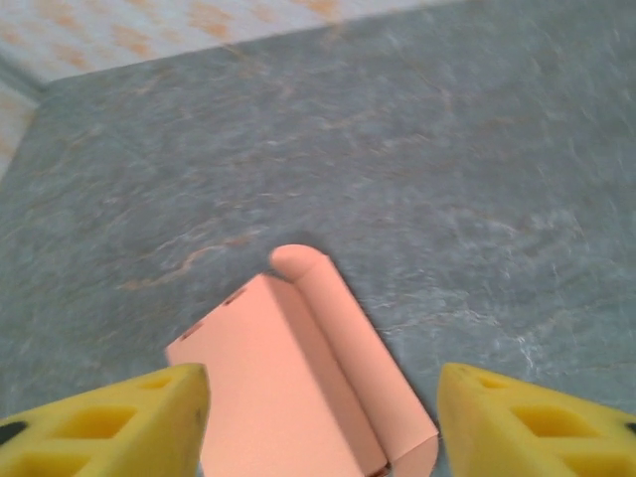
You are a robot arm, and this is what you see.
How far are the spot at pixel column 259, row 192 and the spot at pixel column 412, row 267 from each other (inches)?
Around 6.6 inches.
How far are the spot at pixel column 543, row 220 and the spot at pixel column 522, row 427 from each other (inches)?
Around 9.1 inches.
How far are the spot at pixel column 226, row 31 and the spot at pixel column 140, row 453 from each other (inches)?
Around 19.5 inches.
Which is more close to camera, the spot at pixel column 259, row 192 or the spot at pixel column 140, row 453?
The spot at pixel column 140, row 453.
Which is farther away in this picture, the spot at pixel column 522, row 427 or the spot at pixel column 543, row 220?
The spot at pixel column 543, row 220.
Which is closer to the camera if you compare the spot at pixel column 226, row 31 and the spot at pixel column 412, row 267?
The spot at pixel column 412, row 267.
